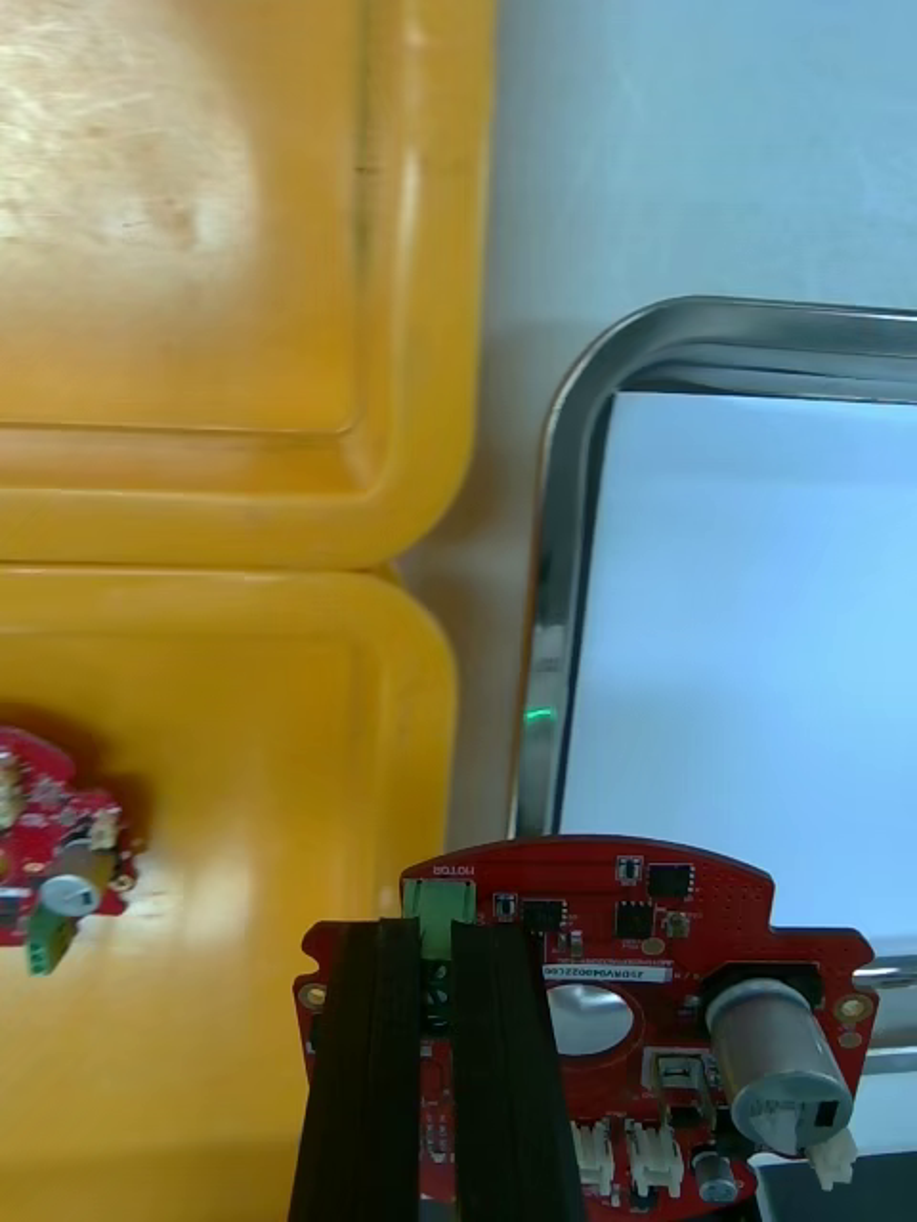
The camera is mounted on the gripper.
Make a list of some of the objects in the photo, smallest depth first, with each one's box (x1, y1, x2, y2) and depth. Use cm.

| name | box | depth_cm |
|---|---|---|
| silver metal tray | [510, 298, 917, 1073] | 18.6 |
| yellow plastic tray | [0, 0, 493, 569] | 18.8 |
| yellow plastic tray | [0, 569, 455, 1222] | 23.2 |
| white paper sheet | [562, 395, 917, 953] | 24.7 |

